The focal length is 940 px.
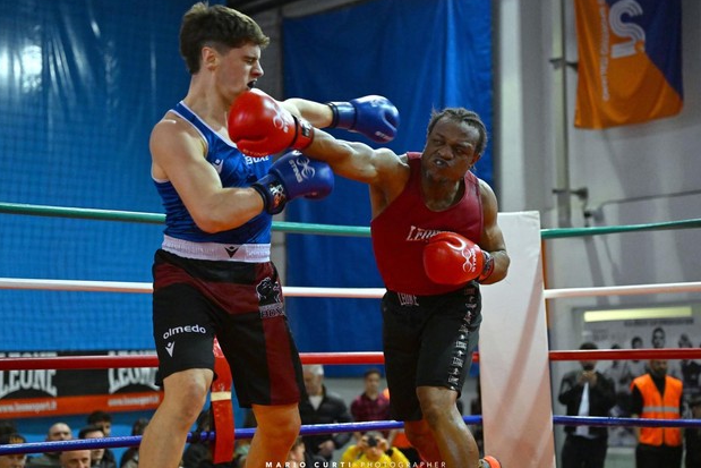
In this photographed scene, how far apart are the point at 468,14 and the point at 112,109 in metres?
3.63

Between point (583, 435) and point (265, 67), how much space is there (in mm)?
5627

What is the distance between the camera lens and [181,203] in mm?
2509

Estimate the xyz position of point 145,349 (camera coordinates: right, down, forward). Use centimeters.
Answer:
(-203, 114, 934)

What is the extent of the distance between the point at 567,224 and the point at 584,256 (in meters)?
0.33

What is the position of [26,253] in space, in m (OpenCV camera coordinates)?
(-2.89, 0.17, 8.43)

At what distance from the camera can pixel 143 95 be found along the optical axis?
31.6ft

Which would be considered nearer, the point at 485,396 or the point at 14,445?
the point at 14,445

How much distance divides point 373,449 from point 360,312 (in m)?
4.69

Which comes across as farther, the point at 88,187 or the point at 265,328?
the point at 88,187

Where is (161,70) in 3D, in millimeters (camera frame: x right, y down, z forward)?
(-1956, -1687, 9786)

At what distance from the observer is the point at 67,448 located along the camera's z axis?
2.75 meters

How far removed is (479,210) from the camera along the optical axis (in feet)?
10.3

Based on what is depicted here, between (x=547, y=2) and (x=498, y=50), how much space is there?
632 millimetres

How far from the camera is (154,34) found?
9.68 m

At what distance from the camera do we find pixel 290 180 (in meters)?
2.46

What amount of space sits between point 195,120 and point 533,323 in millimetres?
1773

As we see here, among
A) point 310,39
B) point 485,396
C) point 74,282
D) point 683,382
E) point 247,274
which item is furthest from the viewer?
point 310,39

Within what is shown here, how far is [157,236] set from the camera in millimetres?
9628

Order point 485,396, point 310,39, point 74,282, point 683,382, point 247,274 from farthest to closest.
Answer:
point 310,39, point 683,382, point 485,396, point 74,282, point 247,274

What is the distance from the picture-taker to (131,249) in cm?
928

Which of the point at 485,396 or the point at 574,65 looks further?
the point at 574,65

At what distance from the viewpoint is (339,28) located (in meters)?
10.4
